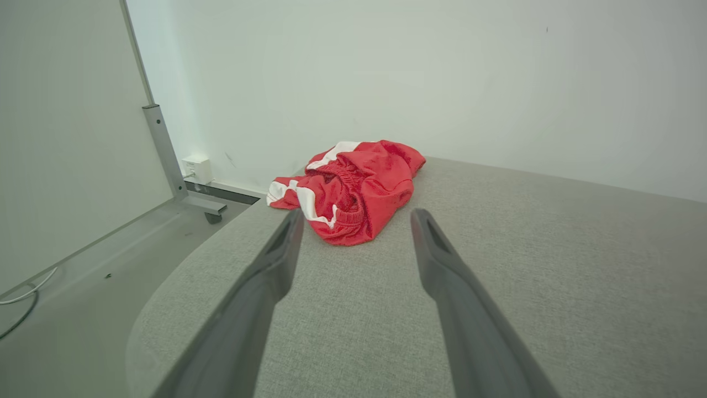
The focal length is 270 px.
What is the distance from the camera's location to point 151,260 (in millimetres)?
819

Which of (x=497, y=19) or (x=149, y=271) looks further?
(x=149, y=271)

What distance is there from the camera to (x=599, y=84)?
1.697 ft

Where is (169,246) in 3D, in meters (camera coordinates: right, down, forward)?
(-0.629, 0.120, 0.882)

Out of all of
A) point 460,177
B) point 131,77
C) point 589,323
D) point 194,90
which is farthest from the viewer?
point 194,90

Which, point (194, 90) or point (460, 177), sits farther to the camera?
point (194, 90)

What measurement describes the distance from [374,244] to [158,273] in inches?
30.82

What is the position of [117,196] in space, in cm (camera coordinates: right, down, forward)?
(-69.5, -4.2, 75.1)

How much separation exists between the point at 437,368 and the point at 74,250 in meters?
0.94

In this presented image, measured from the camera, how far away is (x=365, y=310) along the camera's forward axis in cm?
23.6

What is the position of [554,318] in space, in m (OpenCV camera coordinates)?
(0.169, 0.092, 0.221)

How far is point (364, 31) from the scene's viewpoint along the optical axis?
0.62 m

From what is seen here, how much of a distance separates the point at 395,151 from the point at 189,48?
77.6 centimetres

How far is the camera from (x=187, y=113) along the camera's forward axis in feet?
2.97

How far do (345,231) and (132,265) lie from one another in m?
0.85

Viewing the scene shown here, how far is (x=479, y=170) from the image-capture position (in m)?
0.46

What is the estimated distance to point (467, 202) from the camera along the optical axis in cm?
35.9

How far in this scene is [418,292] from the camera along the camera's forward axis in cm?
24.8

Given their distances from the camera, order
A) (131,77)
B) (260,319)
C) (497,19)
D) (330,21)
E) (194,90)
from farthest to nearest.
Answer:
1. (194,90)
2. (131,77)
3. (330,21)
4. (497,19)
5. (260,319)

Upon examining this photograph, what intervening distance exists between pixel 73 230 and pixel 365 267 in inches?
33.29

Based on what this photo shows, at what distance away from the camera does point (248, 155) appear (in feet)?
2.95

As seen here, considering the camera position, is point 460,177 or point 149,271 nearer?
point 460,177

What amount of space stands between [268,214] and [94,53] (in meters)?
0.73
